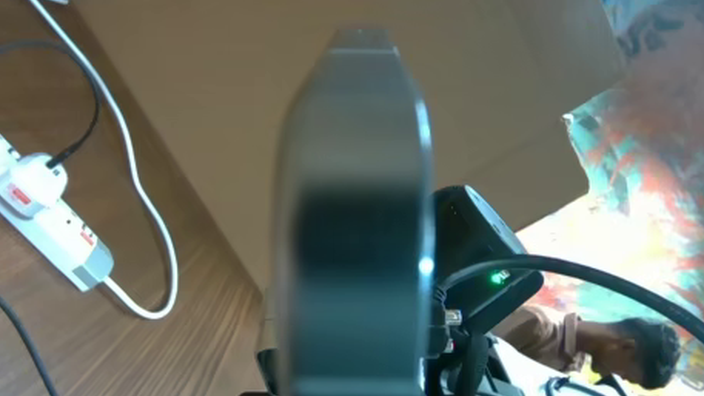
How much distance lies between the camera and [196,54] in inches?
34.65

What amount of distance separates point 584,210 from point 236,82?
1993 mm

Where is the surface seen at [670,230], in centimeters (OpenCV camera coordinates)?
(152.8, 15.5, 233.3)

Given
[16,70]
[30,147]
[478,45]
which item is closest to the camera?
[30,147]

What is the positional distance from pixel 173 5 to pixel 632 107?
2136 millimetres

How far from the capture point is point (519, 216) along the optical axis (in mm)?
927

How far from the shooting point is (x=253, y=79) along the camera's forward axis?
2.907ft

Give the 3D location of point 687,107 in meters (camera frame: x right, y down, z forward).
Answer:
(1.547, -0.418, 2.250)

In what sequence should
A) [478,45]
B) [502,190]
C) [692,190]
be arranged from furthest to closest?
[692,190], [502,190], [478,45]

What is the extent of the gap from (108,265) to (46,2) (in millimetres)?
473

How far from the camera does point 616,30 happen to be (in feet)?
7.36

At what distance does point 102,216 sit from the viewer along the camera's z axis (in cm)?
64.4

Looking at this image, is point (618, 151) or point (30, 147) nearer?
point (30, 147)

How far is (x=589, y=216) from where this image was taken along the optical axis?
2361 millimetres

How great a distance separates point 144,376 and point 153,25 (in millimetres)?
596

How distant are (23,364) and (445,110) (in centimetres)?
70.3

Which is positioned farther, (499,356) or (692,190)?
(692,190)

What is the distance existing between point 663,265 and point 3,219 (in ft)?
8.69

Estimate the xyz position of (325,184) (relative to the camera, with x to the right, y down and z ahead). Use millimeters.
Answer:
(-3, -1, 52)

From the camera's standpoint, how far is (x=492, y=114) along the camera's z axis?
88.2cm

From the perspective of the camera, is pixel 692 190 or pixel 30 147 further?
pixel 692 190

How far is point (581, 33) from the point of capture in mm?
847

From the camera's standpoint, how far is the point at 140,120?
2.878 ft
